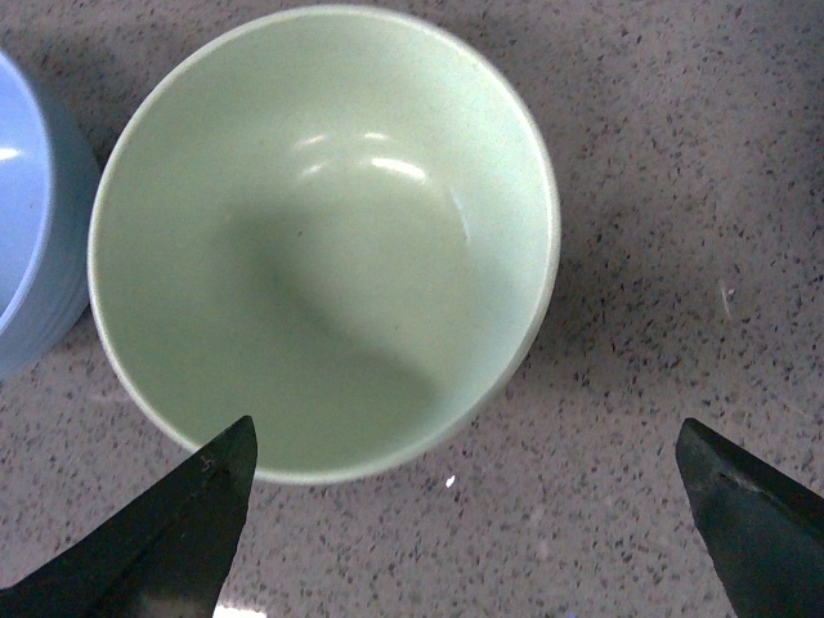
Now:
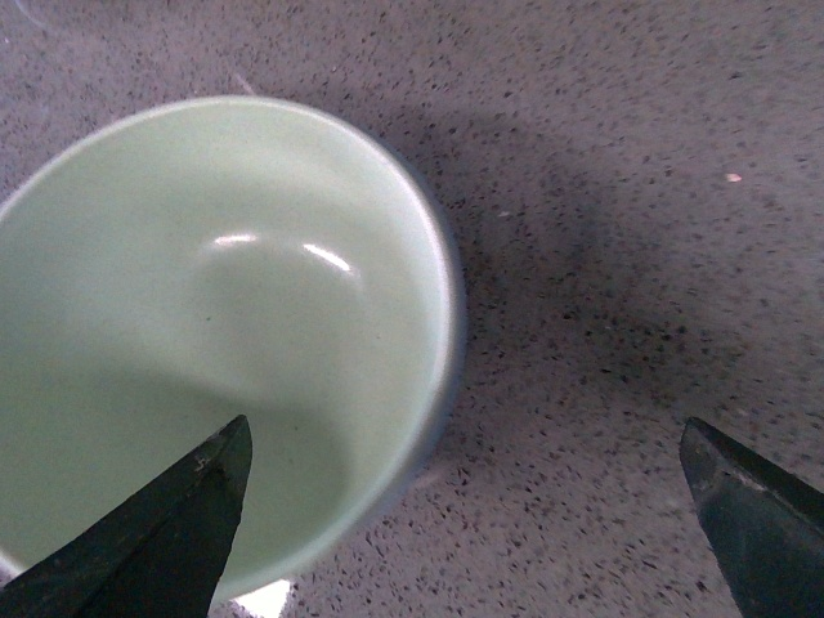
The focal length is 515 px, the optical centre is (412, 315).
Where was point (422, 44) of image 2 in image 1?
out of view
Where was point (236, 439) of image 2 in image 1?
on the gripper
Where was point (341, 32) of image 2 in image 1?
out of view
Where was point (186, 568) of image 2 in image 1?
on the gripper
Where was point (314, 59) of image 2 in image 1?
out of view
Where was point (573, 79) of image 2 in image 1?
out of view
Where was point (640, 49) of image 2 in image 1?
out of view
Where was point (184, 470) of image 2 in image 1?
on the gripper
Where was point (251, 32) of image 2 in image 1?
out of view
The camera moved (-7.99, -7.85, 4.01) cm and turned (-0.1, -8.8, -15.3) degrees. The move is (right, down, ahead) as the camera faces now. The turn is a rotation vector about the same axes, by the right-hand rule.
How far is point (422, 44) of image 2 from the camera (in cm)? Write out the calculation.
Same point in image 1: out of view, so can't triangulate
Depth by eye ≈ 20.8 cm
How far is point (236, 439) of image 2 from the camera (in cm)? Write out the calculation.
Same point in image 1: it moves with the camera, so can't triangulate
Depth by eye ≈ 9.3 cm
